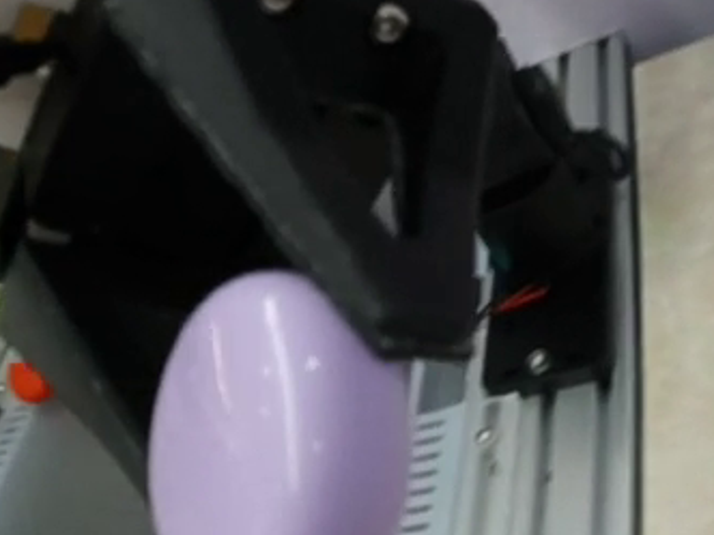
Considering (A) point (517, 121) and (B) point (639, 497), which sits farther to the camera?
(A) point (517, 121)

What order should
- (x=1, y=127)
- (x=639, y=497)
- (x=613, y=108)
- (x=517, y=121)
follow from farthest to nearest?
(x=613, y=108) → (x=517, y=121) → (x=639, y=497) → (x=1, y=127)

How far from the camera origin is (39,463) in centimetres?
75.6

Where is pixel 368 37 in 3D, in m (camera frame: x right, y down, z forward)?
(0.002, -0.038, 0.178)

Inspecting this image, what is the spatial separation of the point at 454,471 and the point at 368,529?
0.427m

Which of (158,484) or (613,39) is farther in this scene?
(613,39)

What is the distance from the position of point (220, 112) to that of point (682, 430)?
39.6cm

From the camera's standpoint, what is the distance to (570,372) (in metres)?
0.547

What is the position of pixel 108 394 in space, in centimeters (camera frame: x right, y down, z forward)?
(-4.1, 2.1, 18.0)

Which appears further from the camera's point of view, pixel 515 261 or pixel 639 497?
pixel 515 261

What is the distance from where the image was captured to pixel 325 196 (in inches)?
5.70

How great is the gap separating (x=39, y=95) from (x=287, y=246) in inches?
3.37

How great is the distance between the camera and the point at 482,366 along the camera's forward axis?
0.586m

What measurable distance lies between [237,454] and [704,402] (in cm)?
40.5

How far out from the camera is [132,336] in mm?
194

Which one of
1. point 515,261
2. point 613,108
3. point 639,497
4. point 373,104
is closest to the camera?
point 373,104

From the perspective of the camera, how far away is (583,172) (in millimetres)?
623

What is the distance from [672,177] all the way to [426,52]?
48.0cm

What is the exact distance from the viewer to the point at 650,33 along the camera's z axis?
761 mm

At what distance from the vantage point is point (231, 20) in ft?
0.514

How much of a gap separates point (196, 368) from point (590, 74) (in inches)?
25.53

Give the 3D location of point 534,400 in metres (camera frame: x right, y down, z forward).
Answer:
(0.090, 0.068, 0.559)

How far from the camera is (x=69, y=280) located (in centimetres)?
19.8
